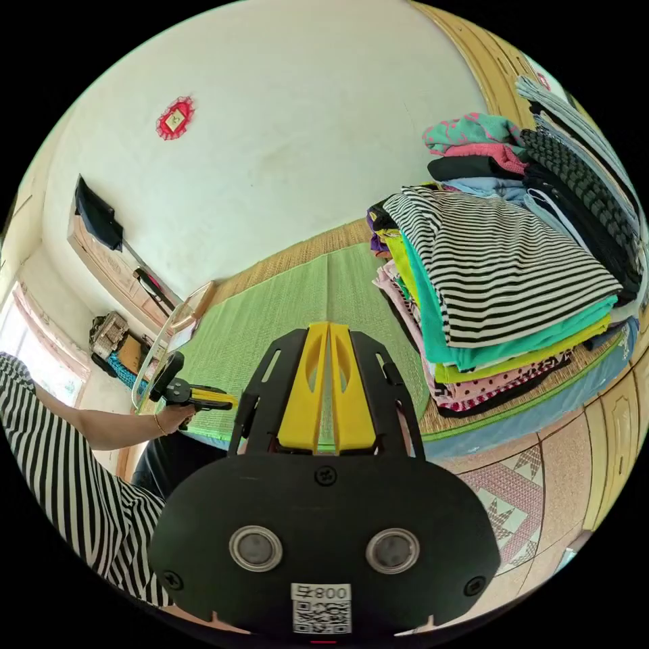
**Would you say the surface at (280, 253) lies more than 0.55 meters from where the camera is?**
Yes.

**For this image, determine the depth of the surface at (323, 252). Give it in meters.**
0.872 meters.

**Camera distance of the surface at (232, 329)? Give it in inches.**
32.3 inches.

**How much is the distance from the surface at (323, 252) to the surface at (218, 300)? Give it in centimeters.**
76.7 centimeters.

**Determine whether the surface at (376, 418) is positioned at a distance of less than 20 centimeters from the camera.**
Yes.

